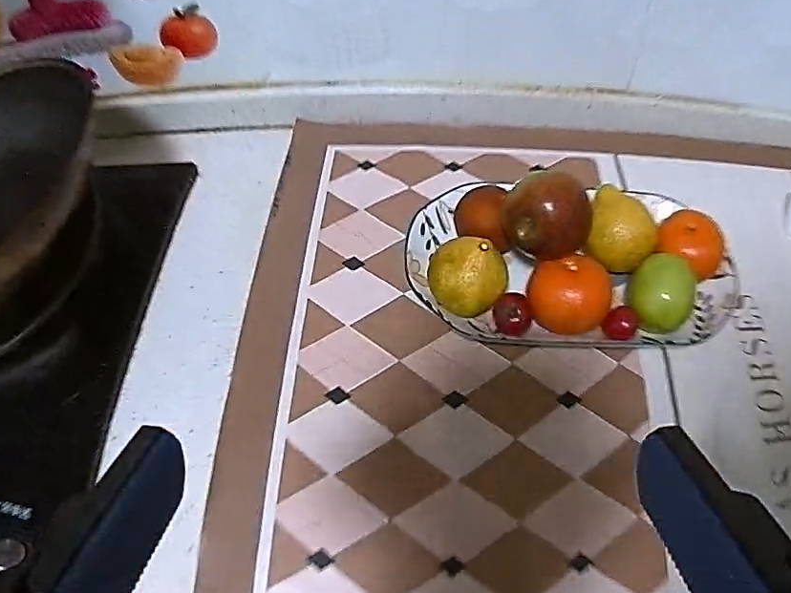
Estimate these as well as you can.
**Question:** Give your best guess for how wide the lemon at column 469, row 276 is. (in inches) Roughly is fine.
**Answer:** 2 inches.

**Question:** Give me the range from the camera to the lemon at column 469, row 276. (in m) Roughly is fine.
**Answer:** 0.41 metres.

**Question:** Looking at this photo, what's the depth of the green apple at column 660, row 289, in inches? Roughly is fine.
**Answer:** 16 inches.

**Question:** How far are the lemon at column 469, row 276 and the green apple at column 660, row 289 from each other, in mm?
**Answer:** 142 millimetres.

